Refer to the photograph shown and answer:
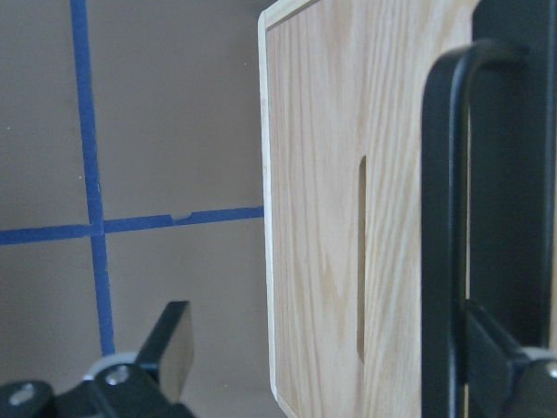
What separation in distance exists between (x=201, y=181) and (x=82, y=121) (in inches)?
3.75

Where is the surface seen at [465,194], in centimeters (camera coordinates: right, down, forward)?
(5.7, -0.4, 12.9)

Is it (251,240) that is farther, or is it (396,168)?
(251,240)

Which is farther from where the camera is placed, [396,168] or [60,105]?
[60,105]

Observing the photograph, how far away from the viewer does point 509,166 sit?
0.141m

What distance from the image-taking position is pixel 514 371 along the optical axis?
0.104 metres

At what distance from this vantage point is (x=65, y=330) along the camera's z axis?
0.322 meters

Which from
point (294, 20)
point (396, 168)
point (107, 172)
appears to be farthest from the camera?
point (107, 172)

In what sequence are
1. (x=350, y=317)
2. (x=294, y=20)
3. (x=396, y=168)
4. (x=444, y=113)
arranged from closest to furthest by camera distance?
(x=444, y=113), (x=396, y=168), (x=350, y=317), (x=294, y=20)

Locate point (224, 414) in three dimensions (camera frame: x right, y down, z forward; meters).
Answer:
(-0.048, 0.185, 0.385)

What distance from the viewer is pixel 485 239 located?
0.149 metres

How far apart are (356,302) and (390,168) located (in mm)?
85

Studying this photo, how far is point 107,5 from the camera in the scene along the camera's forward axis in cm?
30.0

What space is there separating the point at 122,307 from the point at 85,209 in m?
0.082

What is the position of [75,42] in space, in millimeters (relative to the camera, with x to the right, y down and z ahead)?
(-139, -114, 296)

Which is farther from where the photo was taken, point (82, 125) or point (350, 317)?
point (82, 125)

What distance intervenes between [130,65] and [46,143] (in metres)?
0.080

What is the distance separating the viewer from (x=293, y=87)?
0.982ft

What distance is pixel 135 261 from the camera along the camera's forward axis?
33.4 cm

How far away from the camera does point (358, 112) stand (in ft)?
0.759

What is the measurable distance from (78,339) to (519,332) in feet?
0.989

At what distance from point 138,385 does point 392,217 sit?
5.95 inches

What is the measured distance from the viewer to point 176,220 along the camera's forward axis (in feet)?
1.121
